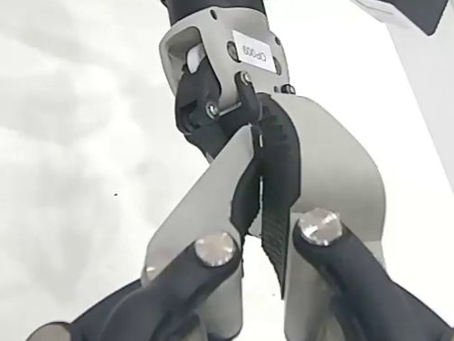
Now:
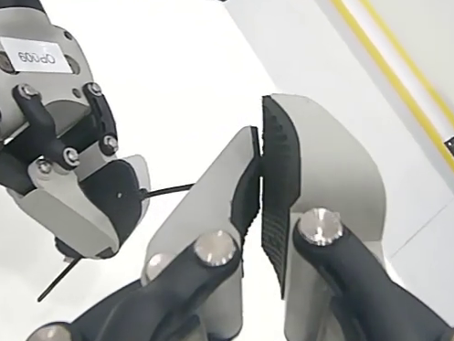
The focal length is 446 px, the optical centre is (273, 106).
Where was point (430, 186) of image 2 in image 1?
out of view
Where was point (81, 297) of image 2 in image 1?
hidden
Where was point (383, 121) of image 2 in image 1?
out of view
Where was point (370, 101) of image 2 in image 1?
out of view
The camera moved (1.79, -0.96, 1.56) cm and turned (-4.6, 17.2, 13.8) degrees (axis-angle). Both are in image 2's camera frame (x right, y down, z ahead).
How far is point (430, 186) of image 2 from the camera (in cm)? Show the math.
Match in image 1: out of view, so can't triangulate
Depth ≈ 178.2 cm
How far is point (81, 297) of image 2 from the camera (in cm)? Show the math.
Match in image 1: hidden, so can't triangulate
Depth ≈ 35.5 cm
